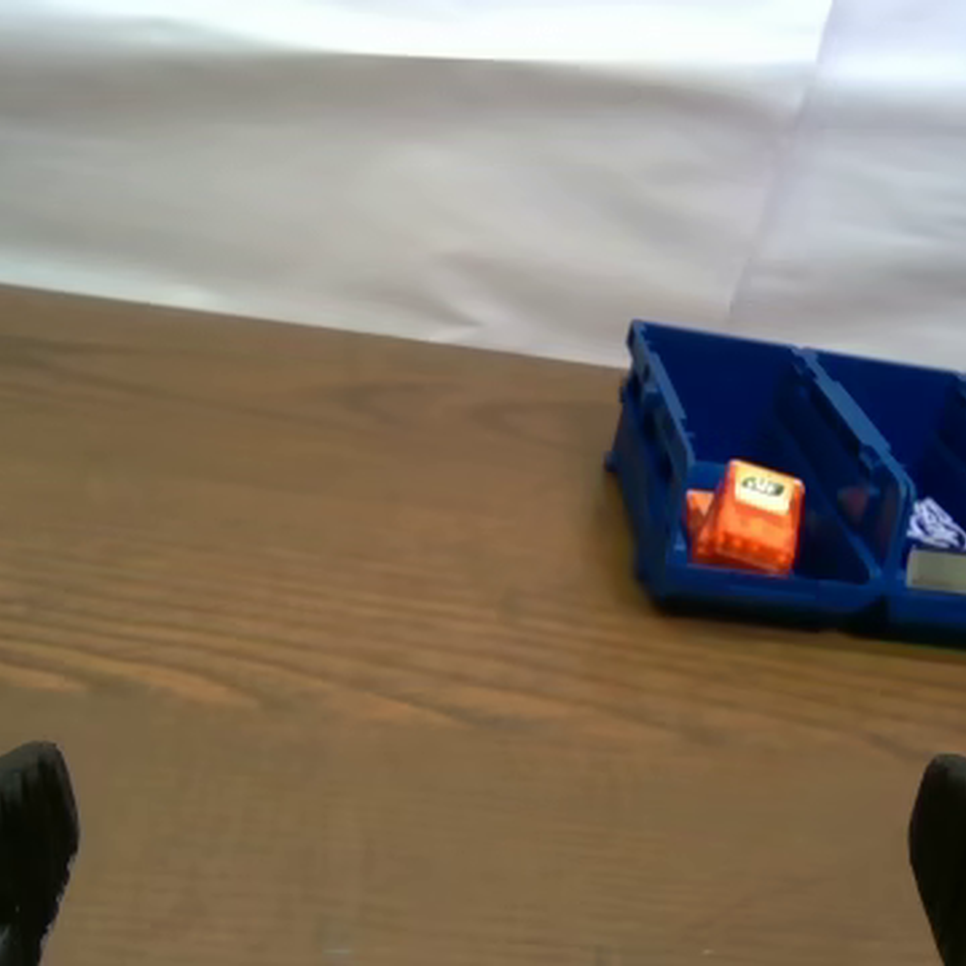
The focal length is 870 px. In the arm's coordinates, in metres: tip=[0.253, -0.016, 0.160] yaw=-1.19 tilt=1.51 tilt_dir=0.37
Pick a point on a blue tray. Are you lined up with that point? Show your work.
Blue tray: at (656, 497)
Going straight down, the gripper lands: below the image
Error right in the image ≈ 0.088 m
Error up in the image ≈ 0.285 m
Image right, in the arm's axes = (cos(yaw), sin(yaw)) = (cos(-1.19), sin(-1.19)) = (0.372, -0.928)
Image up, in the arm's axes = (-sin(yaw), cos(yaw)) = (0.928, 0.372)
Move = error right × image right + error up × image up = 0.088 × (0.372, -0.928) + 0.285 × (0.928, 0.372) = (0.297, 0.024) m
Goal = tip + move = (0.253, -0.016) + (0.297, 0.024) = (0.550, 0.008) m
Length of the move = √(0.297² + 0.024²) = 0.298 m
Lined up (within 0.02 m)? 0.298 ≥ 0.02, so no
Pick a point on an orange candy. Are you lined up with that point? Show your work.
Orange candy: at (749, 516)
Going straight down, the gripper lands: below the image
Error right in the image ≈ 0.129 m
Error up in the image ≈ 0.275 m
Image right, in the arm's axes = (cos(yaw), sin(yaw)) = (cos(-1.19), sin(-1.19)) = (0.372, -0.928)
Image up, in the arm's axes = (-sin(yaw), cos(yaw)) = (0.928, 0.372)
Move = error right × image right + error up × image up = 0.129 × (0.372, -0.928) + 0.275 × (0.928, 0.372) = (0.303, -0.017) m
Goal = tip + move = (0.253, -0.016) + (0.303, -0.017) = (0.556, -0.033) m
Length of the move = √(0.303² + (-0.017)²) = 0.303 m
Lined up (within 0.02 m)? 0.303 ≥ 0.02, so no
